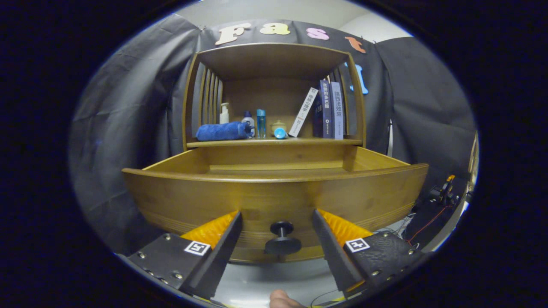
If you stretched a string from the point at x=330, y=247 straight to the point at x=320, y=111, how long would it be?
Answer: About 0.535 meters.
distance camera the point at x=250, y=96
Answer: About 0.649 meters.
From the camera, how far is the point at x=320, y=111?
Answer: About 0.506 meters.
